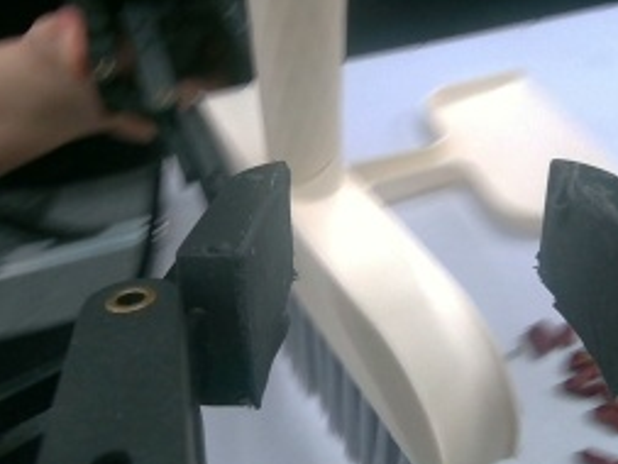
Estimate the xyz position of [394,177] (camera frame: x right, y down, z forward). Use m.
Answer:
(0.057, -0.036, 0.347)

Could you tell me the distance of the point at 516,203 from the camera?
33.0 cm

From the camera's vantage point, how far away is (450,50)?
495 mm

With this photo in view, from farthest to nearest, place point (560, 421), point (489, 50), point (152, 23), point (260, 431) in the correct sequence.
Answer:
point (489, 50), point (260, 431), point (560, 421), point (152, 23)

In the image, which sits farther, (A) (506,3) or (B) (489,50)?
(A) (506,3)

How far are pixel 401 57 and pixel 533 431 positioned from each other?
0.374 m

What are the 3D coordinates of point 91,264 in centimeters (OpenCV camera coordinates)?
(-52.2, 7.9, 138.0)

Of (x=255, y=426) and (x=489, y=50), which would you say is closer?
(x=255, y=426)

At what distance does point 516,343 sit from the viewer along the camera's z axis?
10.36 inches

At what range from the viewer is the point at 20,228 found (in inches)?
58.90

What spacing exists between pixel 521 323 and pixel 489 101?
21.6cm

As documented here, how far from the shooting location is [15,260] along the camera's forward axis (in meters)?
1.433

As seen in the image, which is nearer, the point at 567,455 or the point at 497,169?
the point at 567,455

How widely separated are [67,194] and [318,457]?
1.520 m

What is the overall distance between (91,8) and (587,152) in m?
0.317

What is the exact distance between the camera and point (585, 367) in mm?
245

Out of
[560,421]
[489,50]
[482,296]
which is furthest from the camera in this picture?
[489,50]

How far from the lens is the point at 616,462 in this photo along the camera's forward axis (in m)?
0.212

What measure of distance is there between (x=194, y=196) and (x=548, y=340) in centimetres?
26.3

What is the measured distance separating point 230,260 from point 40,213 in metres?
1.639

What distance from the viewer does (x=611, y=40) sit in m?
0.461

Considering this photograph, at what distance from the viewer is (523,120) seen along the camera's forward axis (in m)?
0.393

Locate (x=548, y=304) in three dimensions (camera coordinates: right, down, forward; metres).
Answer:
(0.130, 0.039, 0.275)
